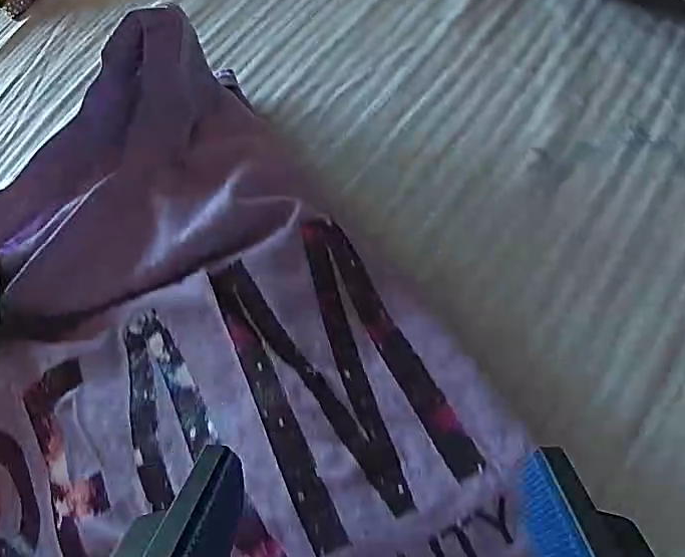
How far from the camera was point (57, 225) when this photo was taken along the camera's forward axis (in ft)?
0.688

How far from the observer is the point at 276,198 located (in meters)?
0.201

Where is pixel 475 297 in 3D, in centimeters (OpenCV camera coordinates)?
(4.2, 0.6, 19.1)

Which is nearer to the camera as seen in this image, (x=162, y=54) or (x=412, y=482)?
(x=412, y=482)

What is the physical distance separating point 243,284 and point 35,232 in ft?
0.312

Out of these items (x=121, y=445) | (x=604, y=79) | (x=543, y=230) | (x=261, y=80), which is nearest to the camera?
(x=121, y=445)

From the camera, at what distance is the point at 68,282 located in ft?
0.671

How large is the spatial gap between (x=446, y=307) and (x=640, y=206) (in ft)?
0.246

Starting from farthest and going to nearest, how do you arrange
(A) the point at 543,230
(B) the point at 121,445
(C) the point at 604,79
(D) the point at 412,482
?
(C) the point at 604,79 > (A) the point at 543,230 > (B) the point at 121,445 > (D) the point at 412,482

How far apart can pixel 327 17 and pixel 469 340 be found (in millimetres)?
174

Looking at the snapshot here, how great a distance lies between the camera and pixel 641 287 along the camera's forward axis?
17.8cm

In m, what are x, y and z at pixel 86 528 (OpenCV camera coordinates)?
(-0.078, 0.075, 0.166)

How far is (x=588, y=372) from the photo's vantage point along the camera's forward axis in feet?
0.560

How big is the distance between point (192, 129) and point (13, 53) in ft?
0.749

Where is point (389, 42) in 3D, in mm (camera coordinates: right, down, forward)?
(20, -102, 255)

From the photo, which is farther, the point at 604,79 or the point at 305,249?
the point at 604,79

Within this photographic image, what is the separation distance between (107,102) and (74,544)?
15.9 cm

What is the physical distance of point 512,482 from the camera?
5.66 inches

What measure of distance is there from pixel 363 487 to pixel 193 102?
0.517 feet

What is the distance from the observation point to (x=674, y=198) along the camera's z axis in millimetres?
188

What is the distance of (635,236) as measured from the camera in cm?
18.6

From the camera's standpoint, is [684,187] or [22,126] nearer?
[684,187]

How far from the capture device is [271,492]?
154 millimetres
